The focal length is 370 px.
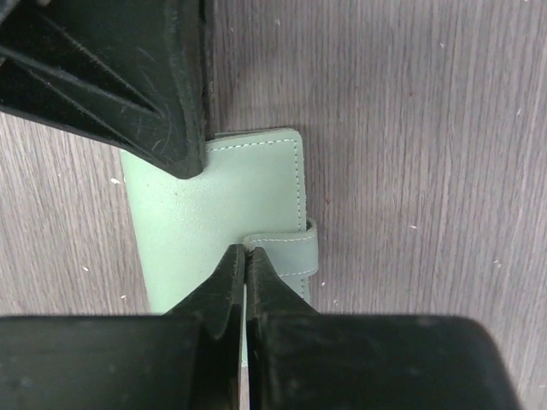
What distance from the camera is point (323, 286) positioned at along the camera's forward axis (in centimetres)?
18.7

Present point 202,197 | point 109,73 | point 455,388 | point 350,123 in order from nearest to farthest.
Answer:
point 455,388
point 109,73
point 202,197
point 350,123

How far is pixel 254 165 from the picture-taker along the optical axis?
0.460 ft

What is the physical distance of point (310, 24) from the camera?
15.1 centimetres

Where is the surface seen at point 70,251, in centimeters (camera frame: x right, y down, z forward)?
(-10.0, 2.3, 17.6)

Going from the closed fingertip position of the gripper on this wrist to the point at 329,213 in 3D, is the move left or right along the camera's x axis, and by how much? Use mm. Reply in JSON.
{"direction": "right", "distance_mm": 38}

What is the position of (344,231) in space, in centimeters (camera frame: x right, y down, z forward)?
(3.4, 1.2, 17.8)

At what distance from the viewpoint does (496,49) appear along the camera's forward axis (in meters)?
0.157

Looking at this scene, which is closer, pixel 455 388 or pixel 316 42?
pixel 455 388

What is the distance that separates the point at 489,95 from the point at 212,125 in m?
0.119

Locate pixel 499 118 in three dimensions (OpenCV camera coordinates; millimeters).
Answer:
(98, -38, 166)

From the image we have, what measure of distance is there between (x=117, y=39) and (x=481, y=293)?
0.196 m

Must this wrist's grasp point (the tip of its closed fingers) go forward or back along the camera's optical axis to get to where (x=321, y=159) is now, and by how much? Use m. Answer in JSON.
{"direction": "forward", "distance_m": 0.019}

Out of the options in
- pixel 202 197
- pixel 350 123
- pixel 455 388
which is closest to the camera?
pixel 455 388

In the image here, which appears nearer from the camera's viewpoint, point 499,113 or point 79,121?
point 79,121

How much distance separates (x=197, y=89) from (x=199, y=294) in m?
0.058

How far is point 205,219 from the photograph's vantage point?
145 millimetres

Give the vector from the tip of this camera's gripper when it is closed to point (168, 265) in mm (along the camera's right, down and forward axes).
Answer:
(-32, 5, 2)

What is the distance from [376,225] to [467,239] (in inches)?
1.78

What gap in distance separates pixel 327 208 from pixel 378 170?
0.028m

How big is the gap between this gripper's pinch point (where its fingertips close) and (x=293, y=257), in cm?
2.0

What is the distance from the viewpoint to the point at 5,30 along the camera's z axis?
0.079m

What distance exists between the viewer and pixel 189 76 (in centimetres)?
9.7

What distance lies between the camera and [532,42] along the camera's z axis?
0.157m

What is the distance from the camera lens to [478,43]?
157 millimetres

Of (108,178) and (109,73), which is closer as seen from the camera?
(109,73)

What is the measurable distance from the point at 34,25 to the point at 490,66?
166mm
